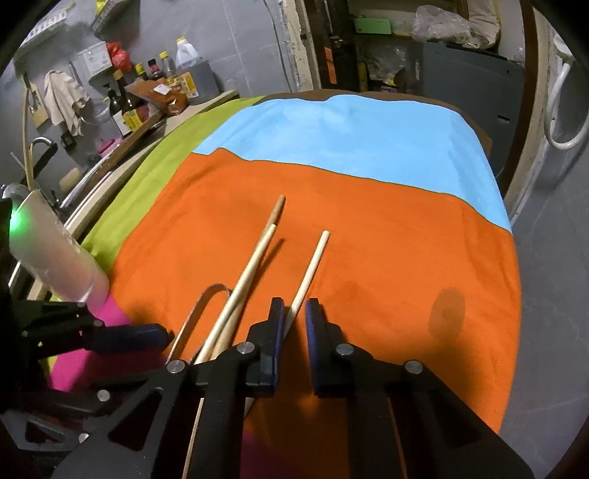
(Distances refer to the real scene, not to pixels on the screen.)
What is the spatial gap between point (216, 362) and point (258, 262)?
0.079 m

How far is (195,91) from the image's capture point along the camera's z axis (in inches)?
20.49

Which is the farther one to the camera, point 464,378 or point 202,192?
point 202,192

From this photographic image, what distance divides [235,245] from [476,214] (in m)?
0.180

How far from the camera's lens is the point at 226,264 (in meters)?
0.152

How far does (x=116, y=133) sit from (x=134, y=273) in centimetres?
90.3

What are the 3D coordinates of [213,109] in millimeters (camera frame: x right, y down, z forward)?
(-166, -287, 395)

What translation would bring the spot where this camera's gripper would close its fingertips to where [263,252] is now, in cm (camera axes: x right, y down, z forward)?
(-2.0, -3.2, 1.8)

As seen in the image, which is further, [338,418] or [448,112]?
[448,112]

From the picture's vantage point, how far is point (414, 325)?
101 millimetres

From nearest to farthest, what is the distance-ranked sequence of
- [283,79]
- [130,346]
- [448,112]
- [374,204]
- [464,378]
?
[464,378] → [130,346] → [374,204] → [448,112] → [283,79]

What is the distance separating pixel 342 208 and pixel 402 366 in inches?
4.48

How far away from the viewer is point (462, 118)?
0.653ft

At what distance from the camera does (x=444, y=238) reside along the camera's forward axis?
4.79 inches

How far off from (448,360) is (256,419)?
4.11 inches

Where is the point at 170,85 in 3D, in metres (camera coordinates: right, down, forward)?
(-0.422, -0.556, 0.553)

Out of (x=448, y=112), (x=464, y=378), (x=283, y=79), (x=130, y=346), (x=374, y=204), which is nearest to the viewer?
(x=464, y=378)

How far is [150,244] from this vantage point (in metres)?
0.185

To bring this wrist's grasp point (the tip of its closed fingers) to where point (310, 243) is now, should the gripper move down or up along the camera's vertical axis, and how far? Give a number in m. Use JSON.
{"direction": "up", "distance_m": 0.038}

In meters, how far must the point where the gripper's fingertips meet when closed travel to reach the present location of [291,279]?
0.017

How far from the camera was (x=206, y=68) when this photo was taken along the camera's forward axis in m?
0.485

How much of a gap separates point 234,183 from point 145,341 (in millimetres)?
155

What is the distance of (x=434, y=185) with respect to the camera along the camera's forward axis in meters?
0.145

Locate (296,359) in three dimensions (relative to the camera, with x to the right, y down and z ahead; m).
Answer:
(0.002, 0.060, 0.110)

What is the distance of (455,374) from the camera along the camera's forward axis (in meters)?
0.079

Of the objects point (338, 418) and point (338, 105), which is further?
point (338, 105)

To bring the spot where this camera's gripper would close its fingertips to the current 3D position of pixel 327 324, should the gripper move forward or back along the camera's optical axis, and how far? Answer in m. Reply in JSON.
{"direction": "back", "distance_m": 0.030}
